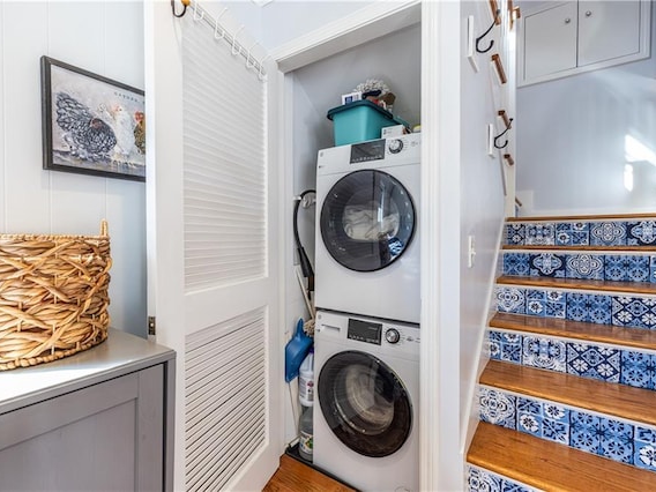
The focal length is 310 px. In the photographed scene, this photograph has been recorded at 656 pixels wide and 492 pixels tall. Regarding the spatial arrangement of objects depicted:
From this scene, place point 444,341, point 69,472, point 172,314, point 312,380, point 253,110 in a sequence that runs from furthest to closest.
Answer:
point 312,380, point 253,110, point 444,341, point 172,314, point 69,472

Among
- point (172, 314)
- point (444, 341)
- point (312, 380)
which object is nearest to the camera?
point (172, 314)

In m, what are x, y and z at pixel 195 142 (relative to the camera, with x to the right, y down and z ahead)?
(-0.46, -0.36, 1.06)

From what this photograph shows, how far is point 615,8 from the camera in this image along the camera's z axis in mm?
2799

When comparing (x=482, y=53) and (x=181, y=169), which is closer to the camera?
(x=181, y=169)

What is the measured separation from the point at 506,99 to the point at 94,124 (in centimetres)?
254

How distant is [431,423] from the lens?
1142 mm

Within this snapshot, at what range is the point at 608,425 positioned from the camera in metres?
1.08

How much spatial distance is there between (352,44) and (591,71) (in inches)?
109

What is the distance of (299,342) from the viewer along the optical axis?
1.73 metres

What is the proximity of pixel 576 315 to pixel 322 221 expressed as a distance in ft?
4.19

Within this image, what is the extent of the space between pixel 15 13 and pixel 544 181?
3739 mm

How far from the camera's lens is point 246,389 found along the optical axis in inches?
52.9

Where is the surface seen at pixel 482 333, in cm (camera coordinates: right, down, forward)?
(68, 38, 139)

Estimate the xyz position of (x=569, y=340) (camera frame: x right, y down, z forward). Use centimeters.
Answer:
(98, 38, 130)

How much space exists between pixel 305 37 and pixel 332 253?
3.33ft

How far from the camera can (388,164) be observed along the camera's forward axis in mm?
1432

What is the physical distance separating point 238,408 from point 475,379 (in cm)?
98

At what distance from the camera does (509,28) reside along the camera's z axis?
91.8 inches

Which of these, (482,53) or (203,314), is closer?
(203,314)

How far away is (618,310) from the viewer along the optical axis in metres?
1.40

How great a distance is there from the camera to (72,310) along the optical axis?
1.99ft

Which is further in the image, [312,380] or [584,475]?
[312,380]
